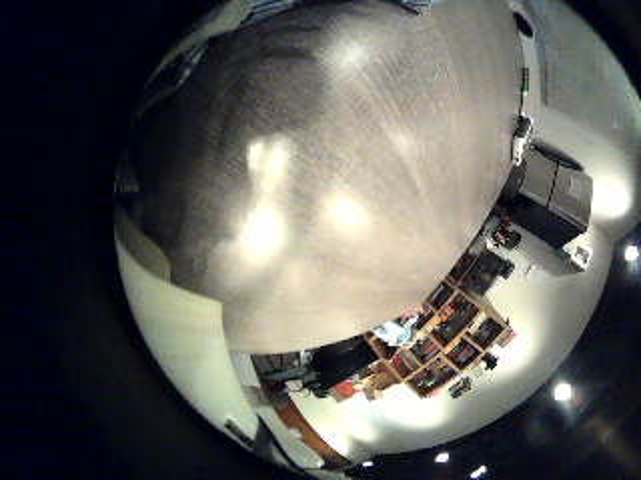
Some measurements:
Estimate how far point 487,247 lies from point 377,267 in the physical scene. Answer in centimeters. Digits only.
195.9

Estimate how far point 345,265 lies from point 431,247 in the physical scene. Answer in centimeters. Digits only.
17.9

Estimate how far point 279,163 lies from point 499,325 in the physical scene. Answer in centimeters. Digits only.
235.6

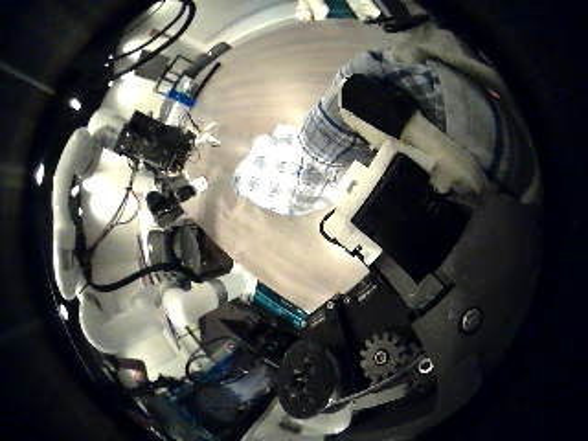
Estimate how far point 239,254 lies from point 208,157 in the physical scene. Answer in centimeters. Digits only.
41.7

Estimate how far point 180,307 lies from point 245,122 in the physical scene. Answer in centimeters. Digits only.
59.9

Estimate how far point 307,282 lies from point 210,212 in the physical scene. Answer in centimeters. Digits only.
42.4

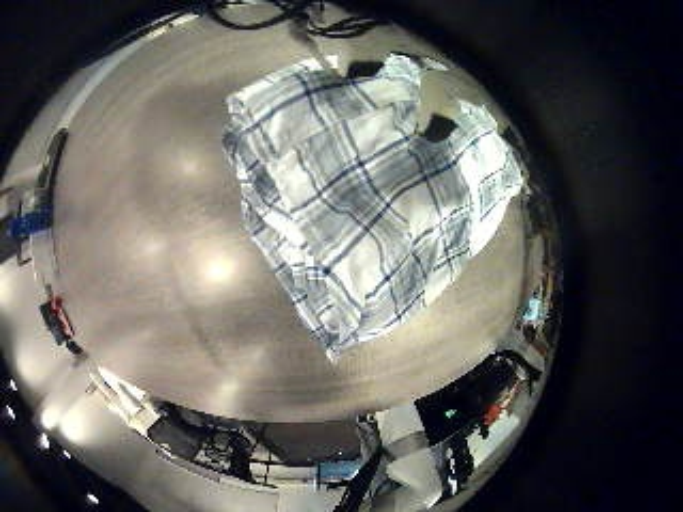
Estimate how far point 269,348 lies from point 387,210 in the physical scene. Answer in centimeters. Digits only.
15.5

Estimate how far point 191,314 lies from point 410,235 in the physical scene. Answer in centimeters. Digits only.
21.1

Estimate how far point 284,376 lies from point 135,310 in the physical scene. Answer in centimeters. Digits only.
22.0

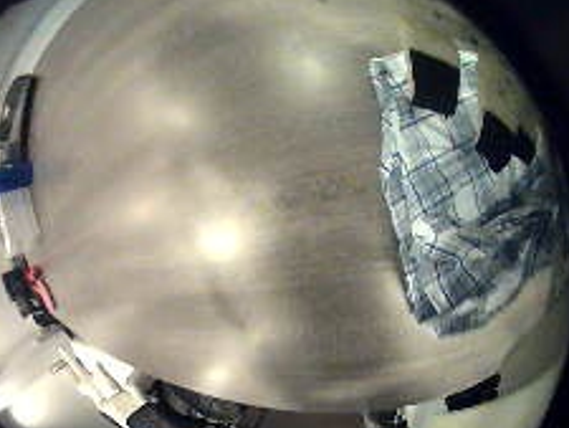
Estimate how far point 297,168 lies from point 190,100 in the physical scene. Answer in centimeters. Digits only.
12.4

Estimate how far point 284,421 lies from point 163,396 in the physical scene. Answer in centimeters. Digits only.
128.7

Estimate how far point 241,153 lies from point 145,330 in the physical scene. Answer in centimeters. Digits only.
31.4

